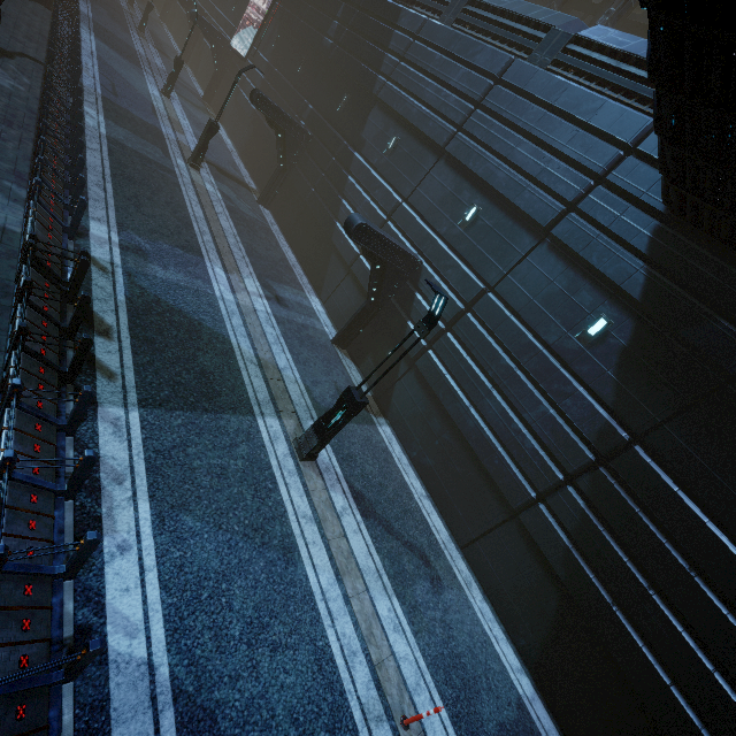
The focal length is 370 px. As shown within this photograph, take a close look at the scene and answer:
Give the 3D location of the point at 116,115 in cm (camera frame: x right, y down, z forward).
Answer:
(-1183, -1189, 1733)

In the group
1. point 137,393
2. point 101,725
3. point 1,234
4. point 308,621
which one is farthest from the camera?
point 1,234

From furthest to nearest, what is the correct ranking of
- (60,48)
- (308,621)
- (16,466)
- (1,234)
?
(60,48) > (1,234) > (308,621) > (16,466)

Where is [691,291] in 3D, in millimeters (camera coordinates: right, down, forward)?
(7759, -1833, 8820)

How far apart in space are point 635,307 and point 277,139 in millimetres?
19194

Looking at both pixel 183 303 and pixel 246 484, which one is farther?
pixel 183 303

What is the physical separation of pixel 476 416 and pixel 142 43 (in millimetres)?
41973

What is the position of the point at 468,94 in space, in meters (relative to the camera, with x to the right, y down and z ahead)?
(3.83, -10.39, 14.00)

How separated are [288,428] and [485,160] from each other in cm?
1142

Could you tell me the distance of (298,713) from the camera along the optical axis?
19.2 ft

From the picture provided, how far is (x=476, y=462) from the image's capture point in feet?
38.4

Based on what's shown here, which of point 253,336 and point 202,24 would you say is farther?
point 202,24

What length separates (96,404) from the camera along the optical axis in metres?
7.14

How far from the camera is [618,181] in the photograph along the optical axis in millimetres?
10172

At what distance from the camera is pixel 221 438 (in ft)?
28.0

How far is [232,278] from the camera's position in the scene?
1391 cm

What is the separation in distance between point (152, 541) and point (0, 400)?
3.32 metres

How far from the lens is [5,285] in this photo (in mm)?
7602

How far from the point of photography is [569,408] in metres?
10.0

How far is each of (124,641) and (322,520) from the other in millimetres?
4346

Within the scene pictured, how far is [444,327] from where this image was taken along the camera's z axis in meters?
13.1

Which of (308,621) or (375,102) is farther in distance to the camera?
(375,102)

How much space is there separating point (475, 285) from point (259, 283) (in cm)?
855
